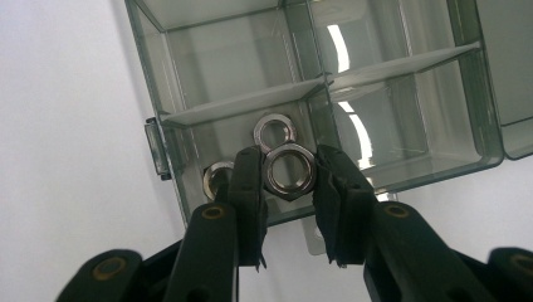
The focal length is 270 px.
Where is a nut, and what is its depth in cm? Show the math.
Location: (291, 191)
Edges: (289, 144), (289, 200)
Span in the image = 200 - 144 = 56 px
True span ≈ 1.9 cm
Depth = focal length · true span / span in the image = 270 · 1.9 / 56 = 9.2 cm
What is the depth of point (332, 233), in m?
0.075
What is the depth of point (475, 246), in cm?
15.7
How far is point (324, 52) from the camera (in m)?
0.143
